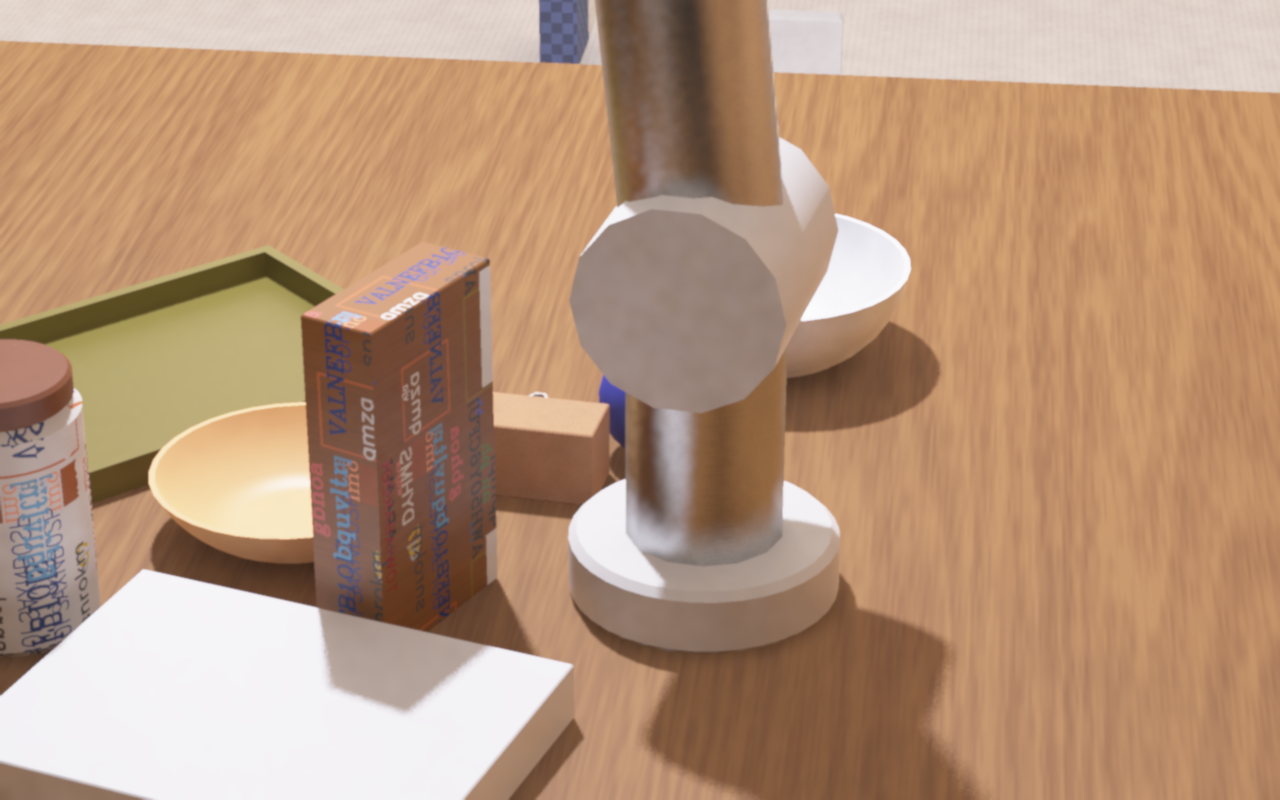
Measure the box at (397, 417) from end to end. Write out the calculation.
Physical span ≈ 17.6 cm
Edges: (394, 259), (403, 626)
Span in pixels = sqrt((403 - 394)^2 + (626 - 259)^2) = 367 px
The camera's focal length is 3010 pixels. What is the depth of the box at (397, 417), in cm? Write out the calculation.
Distance from the camera = focal length * physical span / span in pixels = 3010 * 17.6 / 367 = 144.3 cm
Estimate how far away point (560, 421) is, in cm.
157.3
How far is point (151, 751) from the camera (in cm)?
131.8
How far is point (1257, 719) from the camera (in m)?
1.395
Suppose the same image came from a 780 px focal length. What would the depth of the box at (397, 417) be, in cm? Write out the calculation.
Distance from the camera = focal length * physical span / span in pixels = 780 * 17.6 / 367 = 37.4 cm
